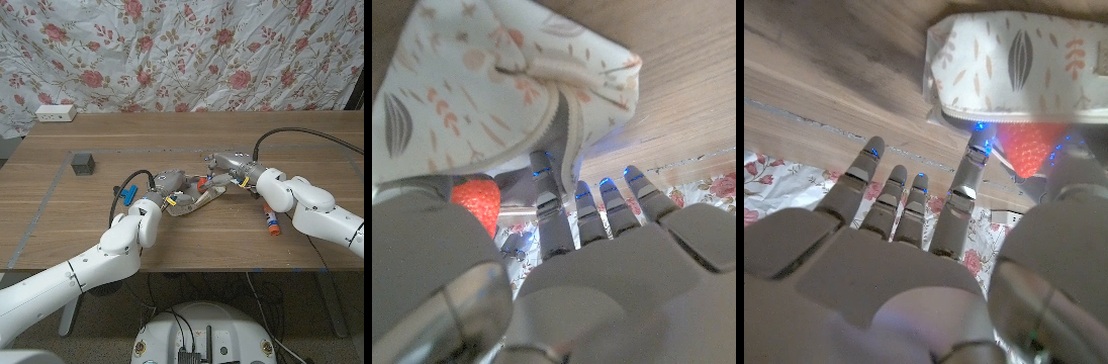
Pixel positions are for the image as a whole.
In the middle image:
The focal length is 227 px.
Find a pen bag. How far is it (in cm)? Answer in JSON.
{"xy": [500, 82], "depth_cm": 7.3}
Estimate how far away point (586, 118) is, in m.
0.09
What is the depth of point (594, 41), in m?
0.08
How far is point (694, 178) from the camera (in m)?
0.50
